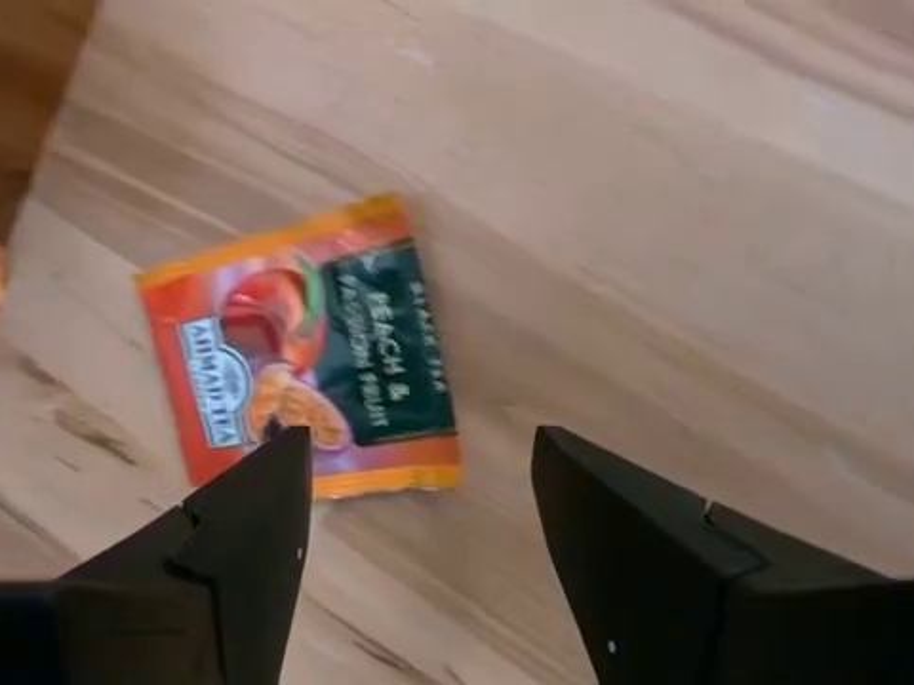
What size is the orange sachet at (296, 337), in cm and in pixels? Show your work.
Real span ≈ 6.4 cm
Opposite edges: (269, 235), (339, 496)
Span in pixels = sqrt((339 - 269)^2 + (496 - 235)^2) = 270 px
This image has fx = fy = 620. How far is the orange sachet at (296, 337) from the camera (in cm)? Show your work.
Depth = focal length * real span / span in pixels = 620 * 6.4 / 270 = 14.7 cm
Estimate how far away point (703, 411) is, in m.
0.121
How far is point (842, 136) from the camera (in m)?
0.106
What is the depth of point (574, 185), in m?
0.123
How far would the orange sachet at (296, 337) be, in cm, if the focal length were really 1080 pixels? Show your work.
Depth = focal length * real span / span in pixels = 1080 * 6.4 / 270 = 25.6 cm
